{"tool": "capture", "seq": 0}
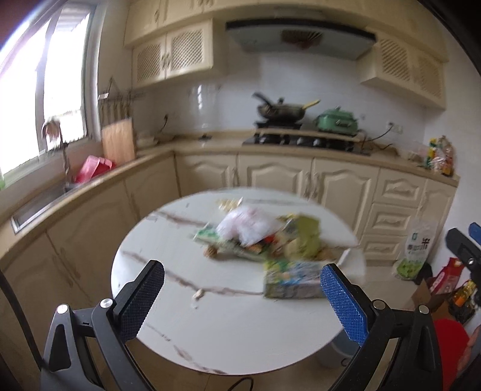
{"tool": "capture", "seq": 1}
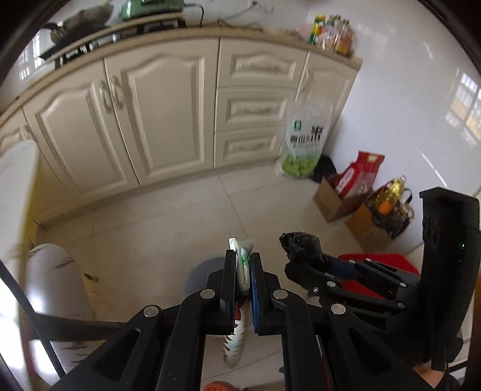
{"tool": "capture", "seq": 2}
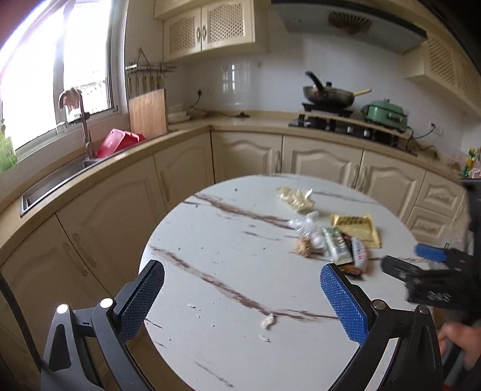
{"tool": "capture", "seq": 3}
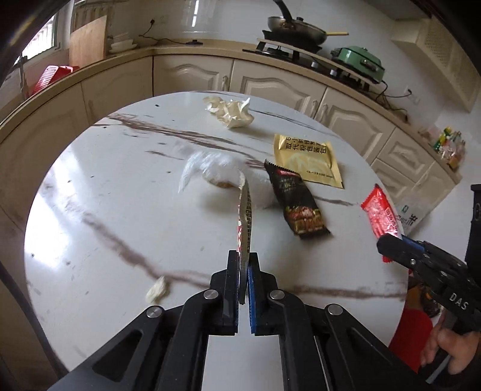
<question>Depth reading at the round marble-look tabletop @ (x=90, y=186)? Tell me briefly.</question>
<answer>The camera is 16.3 cm from the round marble-look tabletop @ (x=90, y=186).</answer>
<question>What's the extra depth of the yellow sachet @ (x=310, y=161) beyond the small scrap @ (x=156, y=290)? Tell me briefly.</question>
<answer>Around 12.5 cm, I think.</answer>
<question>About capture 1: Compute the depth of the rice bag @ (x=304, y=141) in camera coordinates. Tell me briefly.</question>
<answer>Somewhere near 100.3 cm.</answer>
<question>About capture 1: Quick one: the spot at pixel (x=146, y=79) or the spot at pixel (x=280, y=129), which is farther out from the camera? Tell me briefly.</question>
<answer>Probably the spot at pixel (x=280, y=129).</answer>
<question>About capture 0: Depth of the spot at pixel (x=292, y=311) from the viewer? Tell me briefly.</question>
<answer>Close to 27.1 cm.</answer>
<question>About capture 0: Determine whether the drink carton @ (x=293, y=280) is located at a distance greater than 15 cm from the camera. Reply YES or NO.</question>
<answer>YES</answer>
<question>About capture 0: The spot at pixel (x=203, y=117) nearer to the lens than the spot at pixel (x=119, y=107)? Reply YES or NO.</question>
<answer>NO</answer>
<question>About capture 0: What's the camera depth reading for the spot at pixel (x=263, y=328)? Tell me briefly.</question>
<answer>The spot at pixel (x=263, y=328) sits about 24.8 cm away.</answer>
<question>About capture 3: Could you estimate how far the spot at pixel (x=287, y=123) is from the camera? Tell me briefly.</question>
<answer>Looks like 32.8 cm.</answer>
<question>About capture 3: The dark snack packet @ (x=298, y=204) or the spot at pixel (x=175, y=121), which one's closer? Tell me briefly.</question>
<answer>The dark snack packet @ (x=298, y=204), it seems.</answer>
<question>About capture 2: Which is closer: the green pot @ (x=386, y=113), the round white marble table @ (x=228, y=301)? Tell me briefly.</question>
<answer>The round white marble table is nearer the lens.</answer>
